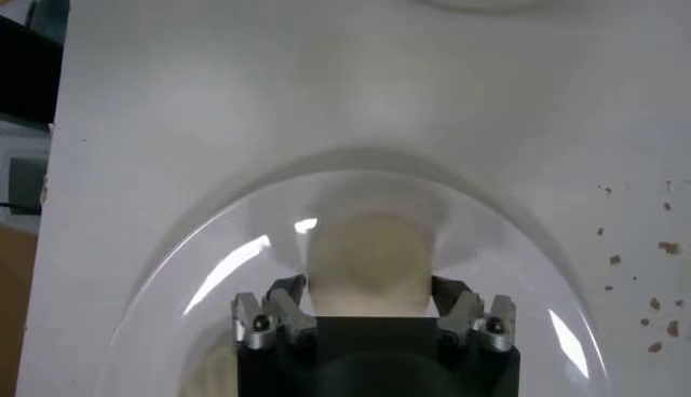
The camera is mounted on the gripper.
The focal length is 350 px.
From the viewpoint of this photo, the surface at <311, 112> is 10.1 in away.
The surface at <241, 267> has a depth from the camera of 9.2 in.
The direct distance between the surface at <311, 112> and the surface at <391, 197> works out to 3.4 in.
